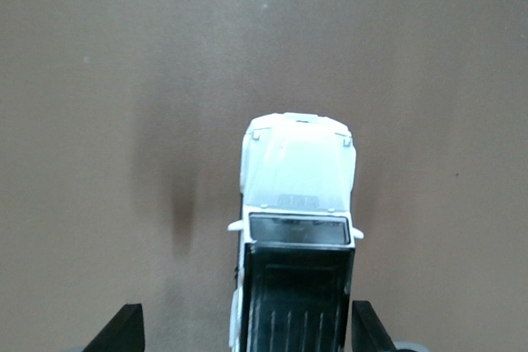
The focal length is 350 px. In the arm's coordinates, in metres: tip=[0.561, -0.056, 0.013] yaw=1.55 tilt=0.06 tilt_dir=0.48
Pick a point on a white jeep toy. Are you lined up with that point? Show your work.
White jeep toy: pixel (296, 228)
Going straight down, the gripper lands at: (249, 310)
Error right in the image ~ 0.020 m
Error up in the image ~ 0.045 m
Image right, in the arm's axes = (cos(yaw), sin(yaw)) = (cos(1.55), sin(1.55)) = (0.021, 1.000)
Image up, in the arm's axes = (-sin(yaw), cos(yaw)) = (-1.000, 0.021)
Move = error right * image right + error up * image up = 0.020 * (0.021, 1.000) + 0.045 * (-1.000, 0.021) = (-0.045, 0.021) m
New position = tip + move = (0.561, -0.056) + (-0.045, 0.021) = (0.516, -0.035) m
Distance to move = sqrt((-0.045)**2 + 0.021**2) = 0.050 m
Lined up (within 0.02 m)? 0.050 >= 0.02, so no
